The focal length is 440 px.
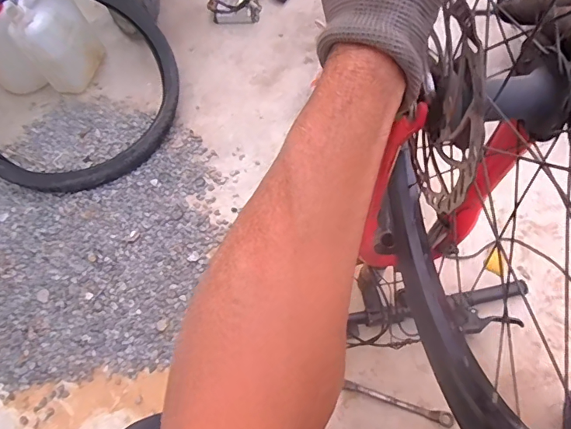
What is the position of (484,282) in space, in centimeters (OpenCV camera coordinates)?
(42.7, 14.6, 94.9)

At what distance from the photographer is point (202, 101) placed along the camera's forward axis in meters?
1.242

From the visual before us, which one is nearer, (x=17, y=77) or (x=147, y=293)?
(x=147, y=293)

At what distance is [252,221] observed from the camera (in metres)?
0.217

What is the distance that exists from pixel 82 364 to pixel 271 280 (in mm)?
877

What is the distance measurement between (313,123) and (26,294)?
100.0cm

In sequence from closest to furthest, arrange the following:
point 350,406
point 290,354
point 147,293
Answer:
point 290,354
point 350,406
point 147,293

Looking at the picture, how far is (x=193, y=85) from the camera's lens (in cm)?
127.4

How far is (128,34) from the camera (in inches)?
54.12

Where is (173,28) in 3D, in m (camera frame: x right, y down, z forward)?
(-0.355, -0.590, 1.399)

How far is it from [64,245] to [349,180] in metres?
1.010

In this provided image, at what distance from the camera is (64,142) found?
47.22 inches

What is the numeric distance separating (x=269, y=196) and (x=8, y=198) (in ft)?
3.762

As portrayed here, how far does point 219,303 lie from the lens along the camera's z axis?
8.09 inches

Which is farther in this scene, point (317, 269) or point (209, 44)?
point (209, 44)

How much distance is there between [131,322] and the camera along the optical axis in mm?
955

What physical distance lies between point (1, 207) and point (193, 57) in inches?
26.26

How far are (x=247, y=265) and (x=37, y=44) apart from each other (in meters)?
1.218

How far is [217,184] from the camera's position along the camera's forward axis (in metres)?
1.109

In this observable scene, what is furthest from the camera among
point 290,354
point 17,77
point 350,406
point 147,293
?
point 17,77

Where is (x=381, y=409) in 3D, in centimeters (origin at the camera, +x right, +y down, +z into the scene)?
(18.0, 36.5, 82.4)

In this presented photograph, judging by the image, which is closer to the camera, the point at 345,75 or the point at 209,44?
the point at 345,75

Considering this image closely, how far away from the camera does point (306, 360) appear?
0.665 feet
